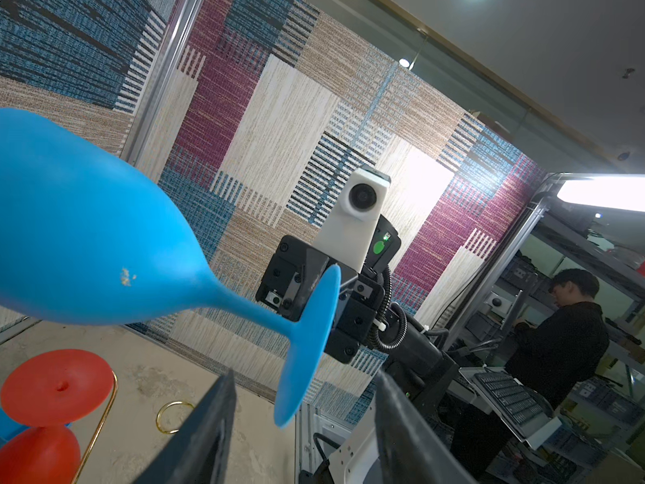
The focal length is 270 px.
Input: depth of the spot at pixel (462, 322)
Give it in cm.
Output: 83.9 cm or so.
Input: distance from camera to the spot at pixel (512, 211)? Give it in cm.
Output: Roughly 80.0 cm.
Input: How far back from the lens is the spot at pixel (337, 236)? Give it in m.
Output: It's roughly 0.246 m from the lens.
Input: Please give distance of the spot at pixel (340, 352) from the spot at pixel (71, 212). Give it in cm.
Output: Somewhere around 20.3 cm.
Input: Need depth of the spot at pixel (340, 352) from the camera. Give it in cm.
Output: Somewhere near 23.6 cm.
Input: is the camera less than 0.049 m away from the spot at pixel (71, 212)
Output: no
